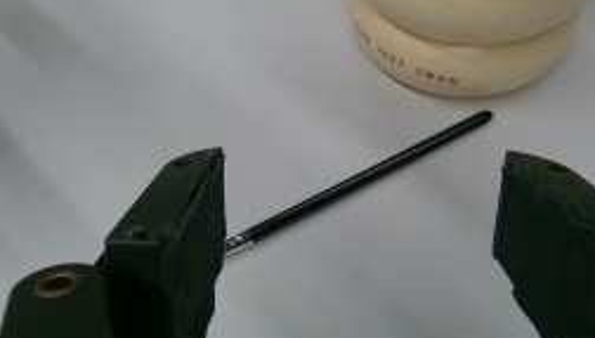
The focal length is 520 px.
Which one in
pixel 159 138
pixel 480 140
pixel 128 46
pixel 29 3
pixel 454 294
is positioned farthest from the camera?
pixel 29 3

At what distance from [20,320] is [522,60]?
0.642ft

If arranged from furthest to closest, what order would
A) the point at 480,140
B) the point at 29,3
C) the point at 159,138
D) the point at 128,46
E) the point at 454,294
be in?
the point at 29,3 > the point at 128,46 > the point at 159,138 > the point at 480,140 > the point at 454,294

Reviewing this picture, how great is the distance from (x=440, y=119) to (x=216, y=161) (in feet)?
0.50

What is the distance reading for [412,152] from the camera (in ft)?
0.70

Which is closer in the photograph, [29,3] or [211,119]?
[211,119]

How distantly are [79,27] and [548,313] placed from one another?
277mm

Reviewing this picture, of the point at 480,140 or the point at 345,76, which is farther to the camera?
the point at 345,76

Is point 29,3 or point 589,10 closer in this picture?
point 589,10

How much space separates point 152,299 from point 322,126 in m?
0.17

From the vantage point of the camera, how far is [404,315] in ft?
0.60

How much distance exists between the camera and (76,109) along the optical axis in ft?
0.83

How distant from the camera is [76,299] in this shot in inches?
2.56

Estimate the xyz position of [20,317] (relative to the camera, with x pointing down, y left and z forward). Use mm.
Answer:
(18, 33, 62)

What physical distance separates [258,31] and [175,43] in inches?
1.72

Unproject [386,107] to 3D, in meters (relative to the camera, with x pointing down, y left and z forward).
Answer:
(-0.028, -0.040, 0.230)

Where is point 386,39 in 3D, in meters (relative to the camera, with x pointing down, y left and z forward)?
(-0.055, -0.037, 0.213)

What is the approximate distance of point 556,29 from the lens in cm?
19.9

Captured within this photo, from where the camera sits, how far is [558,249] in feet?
0.26

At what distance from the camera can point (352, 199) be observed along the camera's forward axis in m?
0.21

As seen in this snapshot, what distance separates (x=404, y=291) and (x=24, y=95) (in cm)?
20.9

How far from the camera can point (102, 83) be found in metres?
0.26

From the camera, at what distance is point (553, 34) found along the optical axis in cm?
20.0
